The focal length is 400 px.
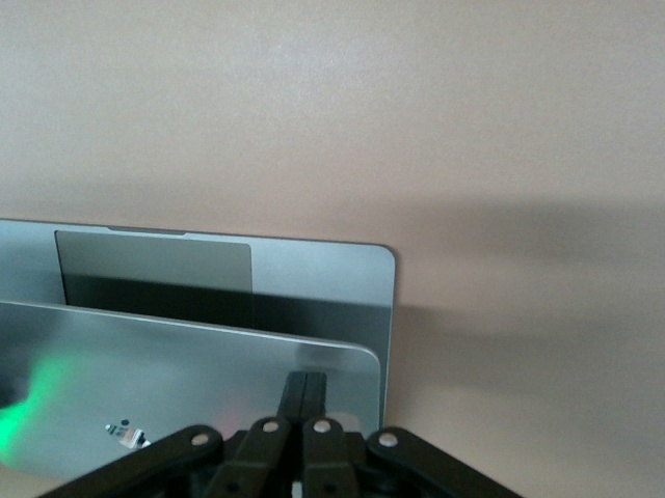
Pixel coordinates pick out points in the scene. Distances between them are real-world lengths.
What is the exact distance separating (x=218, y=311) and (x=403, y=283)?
0.116 m

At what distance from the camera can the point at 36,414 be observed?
242 mm

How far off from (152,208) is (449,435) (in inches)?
9.32

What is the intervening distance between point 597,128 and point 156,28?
239mm

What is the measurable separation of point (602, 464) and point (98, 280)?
0.337 meters

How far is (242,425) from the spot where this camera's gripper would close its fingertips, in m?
0.063

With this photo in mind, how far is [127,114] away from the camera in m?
0.238

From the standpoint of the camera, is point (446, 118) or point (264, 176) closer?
point (446, 118)

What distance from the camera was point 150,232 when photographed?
0.247 metres

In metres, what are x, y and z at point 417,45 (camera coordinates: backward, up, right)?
(-0.201, 0.104, 0.041)

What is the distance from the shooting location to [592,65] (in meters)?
0.190

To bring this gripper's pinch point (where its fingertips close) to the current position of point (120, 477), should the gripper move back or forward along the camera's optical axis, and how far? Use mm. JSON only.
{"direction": "back", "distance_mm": 70}

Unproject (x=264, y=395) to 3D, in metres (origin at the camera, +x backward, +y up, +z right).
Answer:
(-0.194, -0.070, -0.034)

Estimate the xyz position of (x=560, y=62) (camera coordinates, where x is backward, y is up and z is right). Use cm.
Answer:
(-19.2, 9.1, 10.9)

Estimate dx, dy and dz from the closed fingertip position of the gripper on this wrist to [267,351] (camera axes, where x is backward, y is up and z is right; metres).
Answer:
(-0.019, 0.014, -0.020)

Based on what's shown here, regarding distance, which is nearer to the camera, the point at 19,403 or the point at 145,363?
the point at 145,363

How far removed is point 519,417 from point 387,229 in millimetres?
141

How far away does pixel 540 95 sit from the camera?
19.7 cm

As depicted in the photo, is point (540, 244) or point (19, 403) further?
point (19, 403)

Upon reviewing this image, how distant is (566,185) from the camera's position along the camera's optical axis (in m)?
0.205

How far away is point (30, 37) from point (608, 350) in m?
0.380

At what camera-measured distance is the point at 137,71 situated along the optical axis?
230 millimetres

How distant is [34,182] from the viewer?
26.2 centimetres

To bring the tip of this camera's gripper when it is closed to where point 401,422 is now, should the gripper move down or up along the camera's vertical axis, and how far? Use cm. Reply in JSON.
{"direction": "down", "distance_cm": 5.2}

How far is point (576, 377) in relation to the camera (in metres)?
0.230
